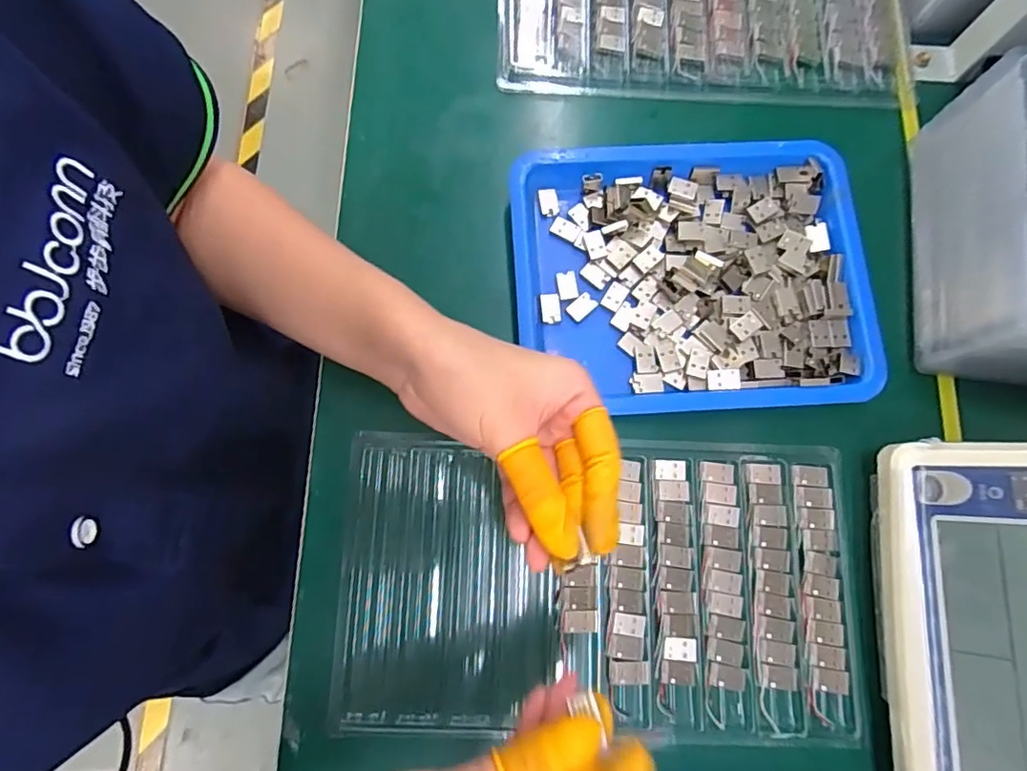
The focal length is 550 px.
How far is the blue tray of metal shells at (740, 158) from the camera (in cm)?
34.6
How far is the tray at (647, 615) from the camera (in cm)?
31.6
